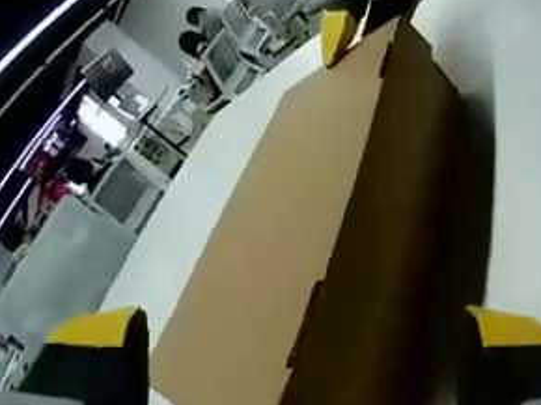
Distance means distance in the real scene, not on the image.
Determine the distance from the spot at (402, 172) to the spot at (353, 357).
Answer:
11 cm
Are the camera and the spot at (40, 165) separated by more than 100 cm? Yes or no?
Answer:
Yes
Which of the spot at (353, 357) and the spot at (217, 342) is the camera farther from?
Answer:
The spot at (217, 342)
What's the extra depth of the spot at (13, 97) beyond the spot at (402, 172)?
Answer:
408 cm
